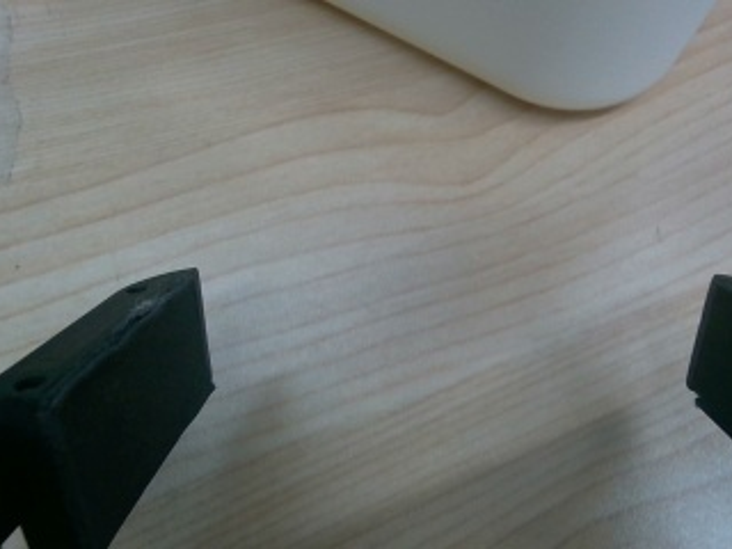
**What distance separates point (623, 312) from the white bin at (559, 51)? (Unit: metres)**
0.065 metres

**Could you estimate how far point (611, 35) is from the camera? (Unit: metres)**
0.109 metres

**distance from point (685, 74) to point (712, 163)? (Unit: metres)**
0.033 metres

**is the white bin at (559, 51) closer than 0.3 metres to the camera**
yep

